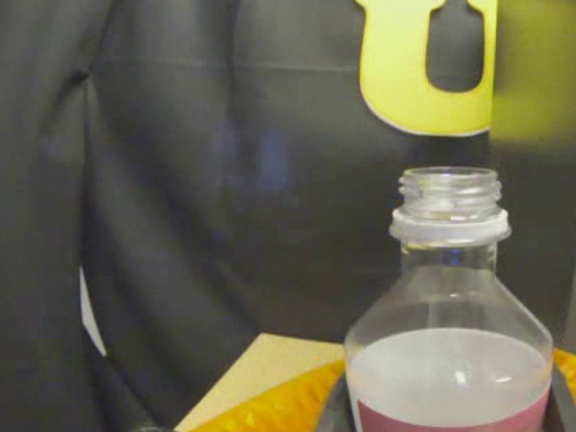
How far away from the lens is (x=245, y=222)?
78.6cm

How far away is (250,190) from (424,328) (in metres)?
0.683

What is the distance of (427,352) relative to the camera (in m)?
0.099

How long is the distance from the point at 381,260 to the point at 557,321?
469mm

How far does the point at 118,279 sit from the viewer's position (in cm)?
84.5

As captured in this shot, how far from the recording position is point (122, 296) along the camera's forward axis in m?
0.850

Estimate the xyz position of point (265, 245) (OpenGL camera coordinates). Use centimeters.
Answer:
(-4.2, -6.0, -78.7)

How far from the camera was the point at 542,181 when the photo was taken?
330 millimetres

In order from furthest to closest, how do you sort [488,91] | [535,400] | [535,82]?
[488,91], [535,82], [535,400]

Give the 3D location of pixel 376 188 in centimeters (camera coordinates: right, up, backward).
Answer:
(15.1, 5.4, -72.6)

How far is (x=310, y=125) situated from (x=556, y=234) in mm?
511

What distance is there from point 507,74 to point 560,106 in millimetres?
197

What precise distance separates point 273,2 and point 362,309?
2.160 feet

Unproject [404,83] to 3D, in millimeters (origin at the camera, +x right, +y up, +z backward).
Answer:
(191, 255, -684)

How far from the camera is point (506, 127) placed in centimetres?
45.6

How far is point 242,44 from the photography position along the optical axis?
2.426 ft

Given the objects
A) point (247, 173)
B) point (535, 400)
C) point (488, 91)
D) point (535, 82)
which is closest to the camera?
point (535, 400)

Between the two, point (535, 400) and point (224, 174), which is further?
point (224, 174)

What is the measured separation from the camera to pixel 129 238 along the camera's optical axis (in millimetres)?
825

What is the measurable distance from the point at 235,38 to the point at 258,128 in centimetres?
19.6

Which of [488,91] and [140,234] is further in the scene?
[140,234]

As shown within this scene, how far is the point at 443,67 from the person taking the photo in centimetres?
67.0

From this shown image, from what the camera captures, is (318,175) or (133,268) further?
(133,268)
